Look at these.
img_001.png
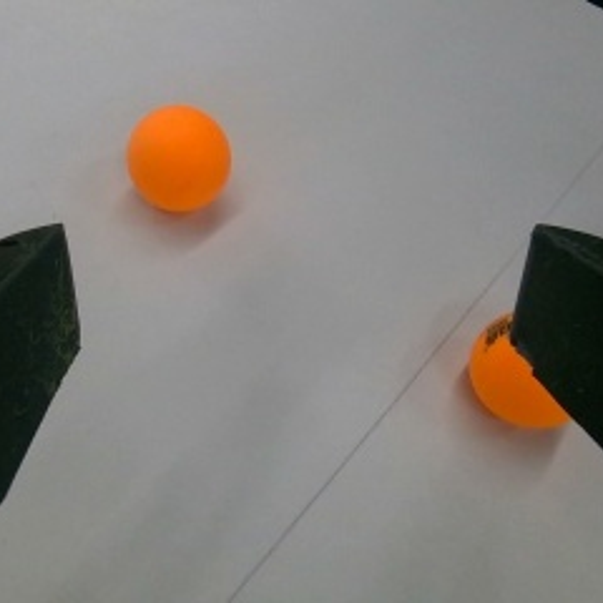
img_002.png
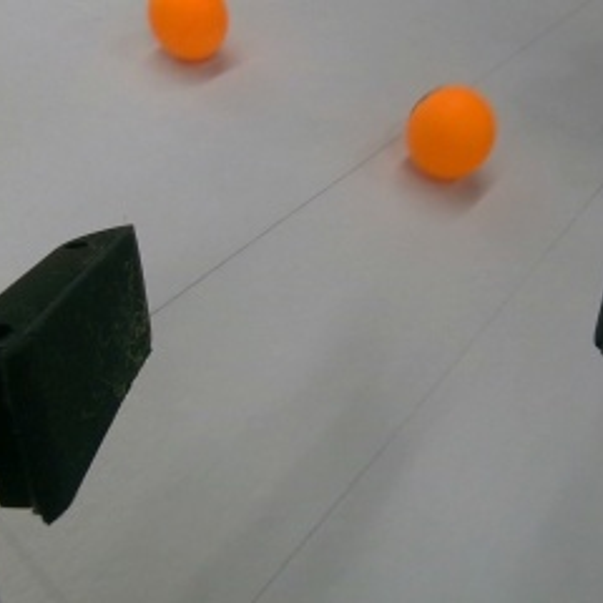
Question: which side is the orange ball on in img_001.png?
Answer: left

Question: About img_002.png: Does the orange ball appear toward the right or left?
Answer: right

